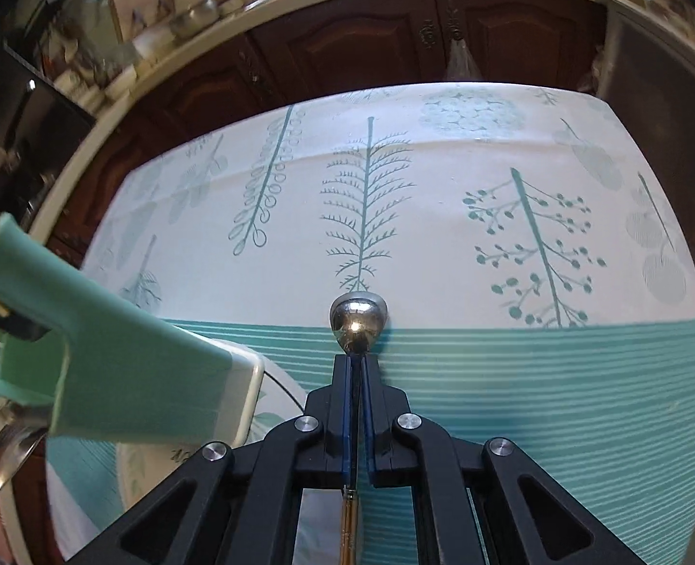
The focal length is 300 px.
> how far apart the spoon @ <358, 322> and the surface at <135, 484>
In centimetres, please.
26
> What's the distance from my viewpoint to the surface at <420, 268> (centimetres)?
18
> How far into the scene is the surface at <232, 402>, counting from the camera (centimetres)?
16
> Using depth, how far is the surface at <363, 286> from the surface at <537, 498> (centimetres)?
15
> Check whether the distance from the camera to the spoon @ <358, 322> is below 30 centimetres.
Yes.
